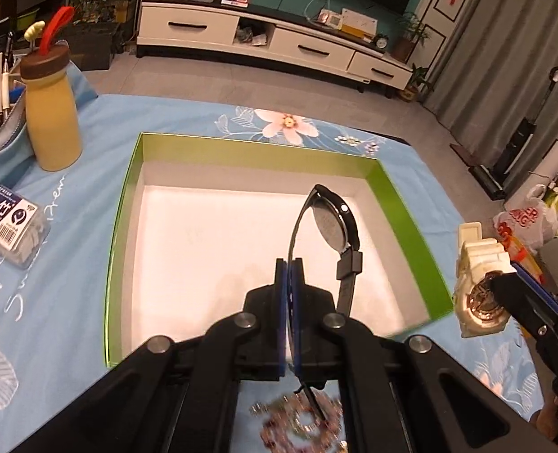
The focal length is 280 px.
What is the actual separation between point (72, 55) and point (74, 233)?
1.55m

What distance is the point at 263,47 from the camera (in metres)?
1.51

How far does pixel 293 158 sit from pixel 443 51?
2.74 m

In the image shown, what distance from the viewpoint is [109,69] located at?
1.17 meters

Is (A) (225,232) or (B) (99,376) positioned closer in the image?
(B) (99,376)

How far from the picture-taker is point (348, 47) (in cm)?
156.6

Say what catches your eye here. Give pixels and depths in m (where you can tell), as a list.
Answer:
- blue cloth [76,225]: 0.225 m
- yellow bottle [51,108]
- box [400,203]: 0.286 m
- cream watch [479,302]: 0.121 m
- pink bead bracelet [301,428]
- black watch [332,221]: 0.131 m

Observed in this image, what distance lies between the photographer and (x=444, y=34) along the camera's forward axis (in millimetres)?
1765

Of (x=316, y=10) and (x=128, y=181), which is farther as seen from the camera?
(x=316, y=10)

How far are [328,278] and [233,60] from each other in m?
1.74

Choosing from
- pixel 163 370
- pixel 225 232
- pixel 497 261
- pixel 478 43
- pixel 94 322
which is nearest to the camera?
pixel 163 370

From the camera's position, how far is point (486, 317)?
11.7cm

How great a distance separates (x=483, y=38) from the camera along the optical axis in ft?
4.90

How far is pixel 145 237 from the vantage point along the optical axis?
24.7 cm

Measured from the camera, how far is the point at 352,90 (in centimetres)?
190.2

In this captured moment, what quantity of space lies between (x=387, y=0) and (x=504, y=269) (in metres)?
2.30

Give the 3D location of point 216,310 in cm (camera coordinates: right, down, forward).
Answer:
(-5.4, 7.4, 23.0)

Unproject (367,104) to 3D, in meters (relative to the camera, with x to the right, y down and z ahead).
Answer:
(0.661, -0.901, 1.840)
